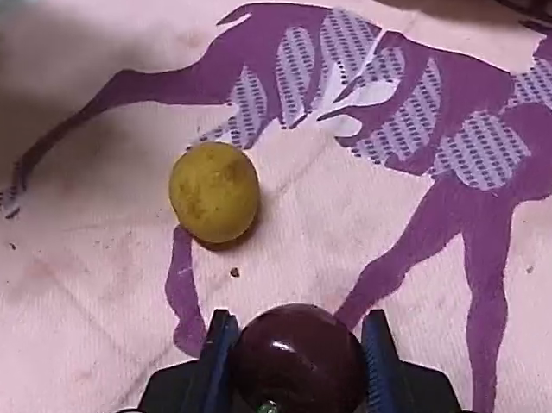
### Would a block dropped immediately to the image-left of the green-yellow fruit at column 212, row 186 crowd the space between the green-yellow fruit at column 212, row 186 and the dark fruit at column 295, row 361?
no

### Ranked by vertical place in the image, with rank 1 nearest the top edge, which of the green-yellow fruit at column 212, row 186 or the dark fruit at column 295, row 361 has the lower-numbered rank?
the green-yellow fruit

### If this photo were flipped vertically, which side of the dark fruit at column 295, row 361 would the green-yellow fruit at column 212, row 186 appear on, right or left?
left

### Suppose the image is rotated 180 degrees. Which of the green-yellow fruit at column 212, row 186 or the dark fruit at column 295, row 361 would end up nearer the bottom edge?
the green-yellow fruit

